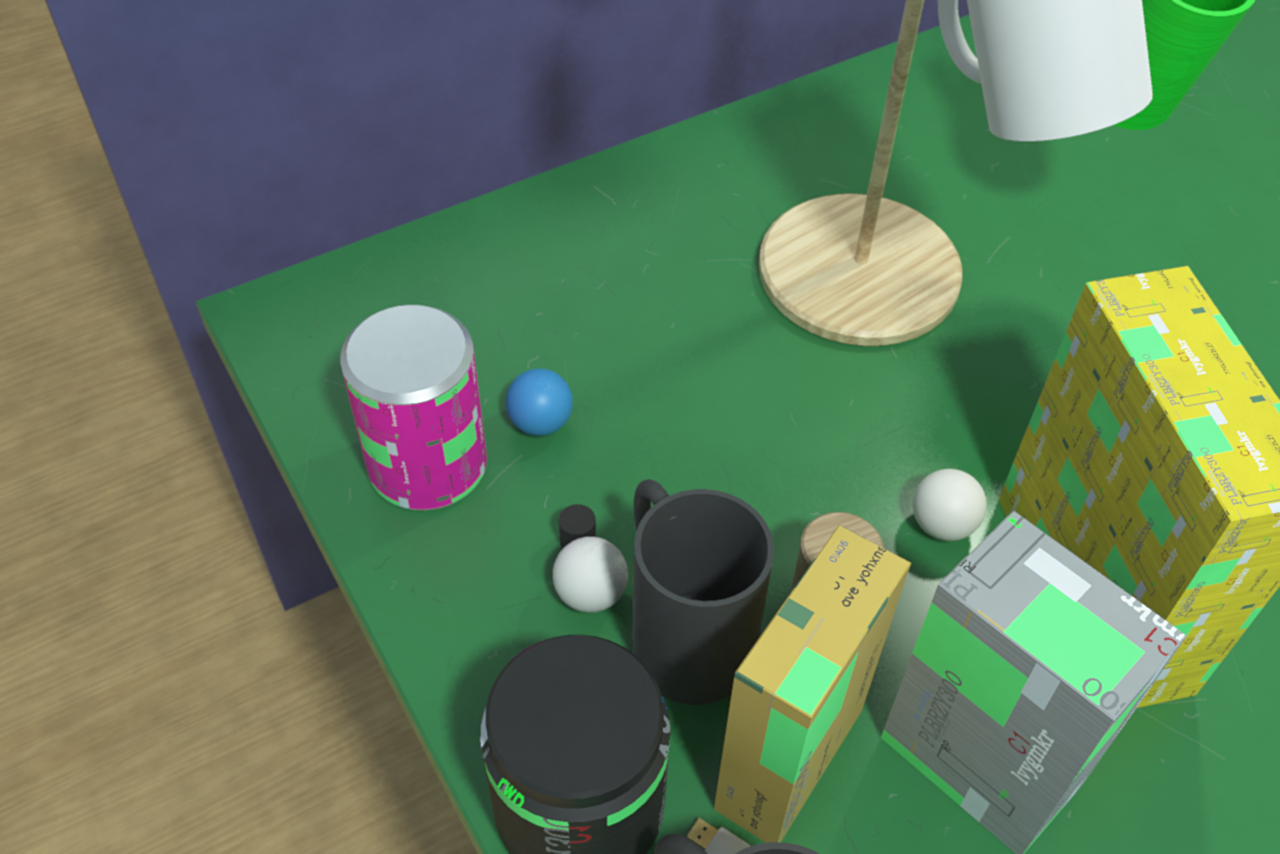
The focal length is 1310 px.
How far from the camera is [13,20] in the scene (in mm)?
2153

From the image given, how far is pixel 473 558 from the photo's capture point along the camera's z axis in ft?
2.55

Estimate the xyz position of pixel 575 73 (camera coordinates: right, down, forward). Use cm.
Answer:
(-5.6, -30.8, 114.0)

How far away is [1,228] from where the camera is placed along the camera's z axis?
1851 mm

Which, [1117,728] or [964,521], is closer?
[1117,728]

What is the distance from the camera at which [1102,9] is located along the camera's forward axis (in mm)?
588

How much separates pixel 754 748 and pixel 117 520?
45.68 inches

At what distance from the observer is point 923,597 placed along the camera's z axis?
76.5cm

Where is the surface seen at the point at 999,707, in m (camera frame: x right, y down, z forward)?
(0.166, 0.130, 0.604)

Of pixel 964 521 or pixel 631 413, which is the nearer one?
pixel 964 521

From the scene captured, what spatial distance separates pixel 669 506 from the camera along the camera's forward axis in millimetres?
679

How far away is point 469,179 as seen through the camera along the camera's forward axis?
3.813 ft

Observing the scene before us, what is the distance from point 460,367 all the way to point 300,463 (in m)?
0.16

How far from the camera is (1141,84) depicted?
614 mm

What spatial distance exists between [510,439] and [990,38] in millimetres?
381

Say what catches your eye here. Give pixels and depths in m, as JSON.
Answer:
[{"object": "ball", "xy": [590, 574], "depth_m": 0.725}, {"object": "box", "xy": [1023, 679], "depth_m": 0.577}]

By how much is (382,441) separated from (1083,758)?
40.5cm

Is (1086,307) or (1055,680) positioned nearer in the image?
(1055,680)
